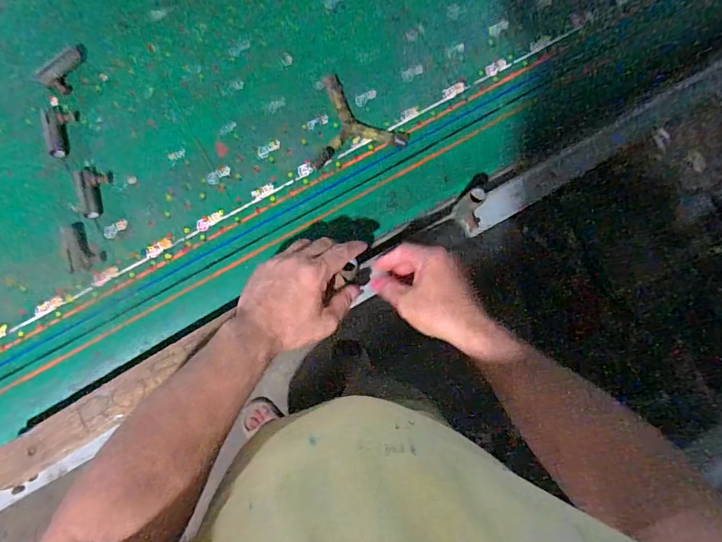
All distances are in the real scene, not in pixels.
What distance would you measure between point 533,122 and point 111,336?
0.621 m

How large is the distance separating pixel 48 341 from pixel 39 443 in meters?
0.142

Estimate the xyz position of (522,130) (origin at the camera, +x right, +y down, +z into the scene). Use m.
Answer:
(0.215, -0.185, 0.629)

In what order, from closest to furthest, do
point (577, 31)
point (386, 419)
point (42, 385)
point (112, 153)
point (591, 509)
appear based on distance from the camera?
point (386, 419)
point (591, 509)
point (42, 385)
point (112, 153)
point (577, 31)

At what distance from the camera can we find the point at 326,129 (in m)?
0.610

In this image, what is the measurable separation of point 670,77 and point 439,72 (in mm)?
278

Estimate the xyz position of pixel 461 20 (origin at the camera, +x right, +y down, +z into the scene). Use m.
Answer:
(0.140, -0.353, 0.677)

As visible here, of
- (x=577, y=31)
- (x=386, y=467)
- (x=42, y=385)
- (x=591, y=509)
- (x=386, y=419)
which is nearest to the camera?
(x=386, y=467)

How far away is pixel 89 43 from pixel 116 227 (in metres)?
0.262

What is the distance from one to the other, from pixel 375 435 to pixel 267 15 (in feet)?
1.928

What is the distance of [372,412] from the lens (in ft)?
1.239

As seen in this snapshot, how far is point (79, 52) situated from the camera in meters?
0.597

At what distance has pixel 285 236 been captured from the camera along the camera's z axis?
574 mm

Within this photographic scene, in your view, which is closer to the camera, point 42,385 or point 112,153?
point 42,385

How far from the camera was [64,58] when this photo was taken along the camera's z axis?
0.589 m

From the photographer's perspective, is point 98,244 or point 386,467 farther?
point 98,244

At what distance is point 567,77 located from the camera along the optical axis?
627 millimetres

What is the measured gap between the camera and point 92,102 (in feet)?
1.931

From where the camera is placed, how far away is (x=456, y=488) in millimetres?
274

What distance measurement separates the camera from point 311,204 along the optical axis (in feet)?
1.928

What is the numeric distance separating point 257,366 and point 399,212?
299mm

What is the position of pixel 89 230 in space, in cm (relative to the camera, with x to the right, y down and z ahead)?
(-34.8, -5.1, 54.2)
